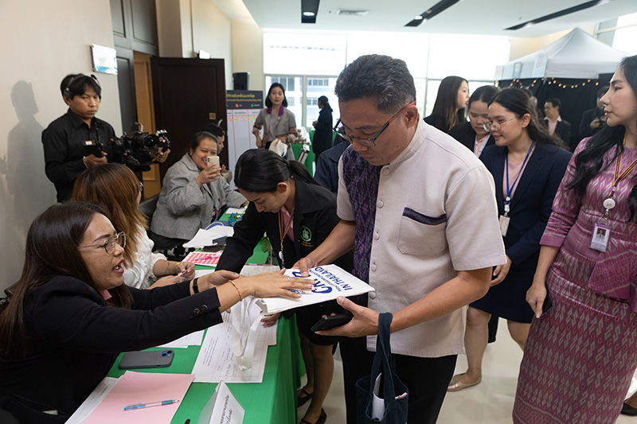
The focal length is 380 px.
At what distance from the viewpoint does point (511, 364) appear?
253 cm

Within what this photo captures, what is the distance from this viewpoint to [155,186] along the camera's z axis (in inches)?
252

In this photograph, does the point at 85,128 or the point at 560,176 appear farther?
the point at 85,128

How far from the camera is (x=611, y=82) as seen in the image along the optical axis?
1301mm

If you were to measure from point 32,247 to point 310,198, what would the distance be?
93 centimetres

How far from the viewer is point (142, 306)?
54.9 inches

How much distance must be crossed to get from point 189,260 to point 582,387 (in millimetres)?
1820

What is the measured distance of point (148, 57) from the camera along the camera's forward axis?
5824 mm

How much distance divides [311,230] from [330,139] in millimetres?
4830

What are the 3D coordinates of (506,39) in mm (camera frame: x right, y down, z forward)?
(5423, -4976, 11016)

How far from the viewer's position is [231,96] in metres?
6.78

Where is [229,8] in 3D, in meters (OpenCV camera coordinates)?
(-2.01, -4.60, 8.64)

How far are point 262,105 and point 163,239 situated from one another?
16.9 ft

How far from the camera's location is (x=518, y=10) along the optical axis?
7.17m

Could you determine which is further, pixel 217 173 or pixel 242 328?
pixel 217 173

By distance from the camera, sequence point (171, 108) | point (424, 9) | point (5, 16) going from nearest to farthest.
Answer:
point (5, 16) < point (171, 108) < point (424, 9)

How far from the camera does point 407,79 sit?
2.87 ft

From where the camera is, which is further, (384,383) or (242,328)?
(242,328)

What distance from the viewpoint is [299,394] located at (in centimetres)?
209

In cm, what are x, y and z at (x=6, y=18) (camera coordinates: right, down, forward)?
(-195, -121, 239)

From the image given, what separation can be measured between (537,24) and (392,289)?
9723 millimetres

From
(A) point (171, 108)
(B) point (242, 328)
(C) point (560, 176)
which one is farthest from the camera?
(A) point (171, 108)

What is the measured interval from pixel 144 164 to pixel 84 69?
131cm
